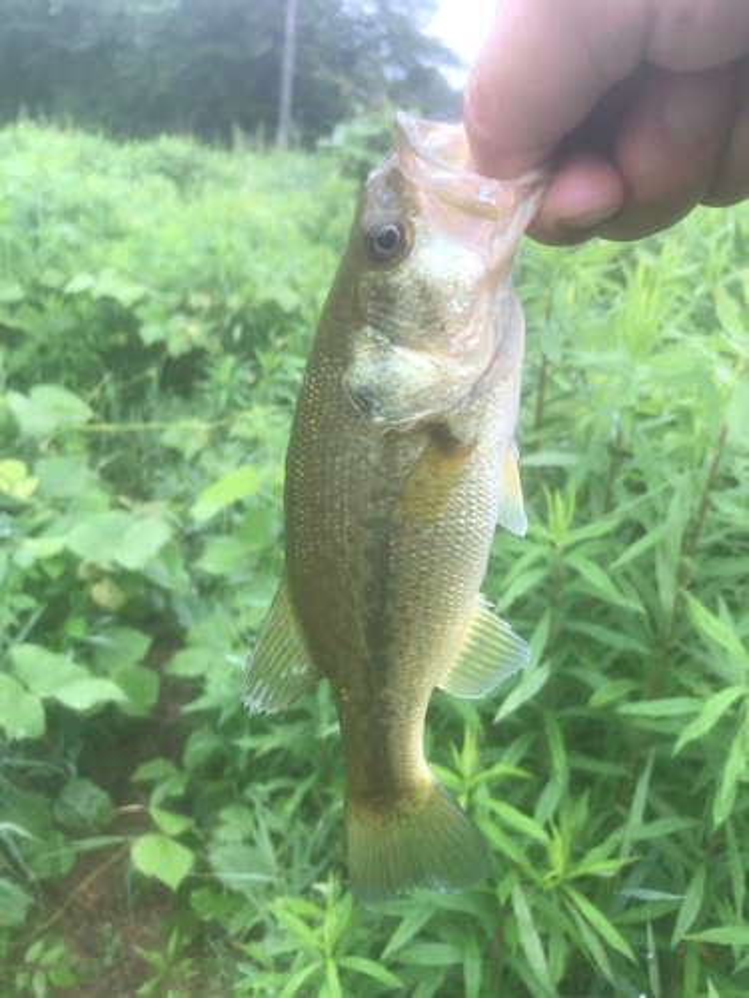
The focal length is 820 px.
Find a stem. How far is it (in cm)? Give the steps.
Pixel: (680, 591)
Edges: (632, 771), (724, 424)
Size in pixels = sqrt((724 - 632)^2 + (771 - 424)^2) = 359 px
Real size: about 25.0 cm
Distance = focal length * real size / size in pixels = 820 * 25.0 / 359 = 57.1 cm
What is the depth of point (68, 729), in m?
0.801
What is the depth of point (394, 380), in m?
0.419
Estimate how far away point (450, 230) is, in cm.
41.6
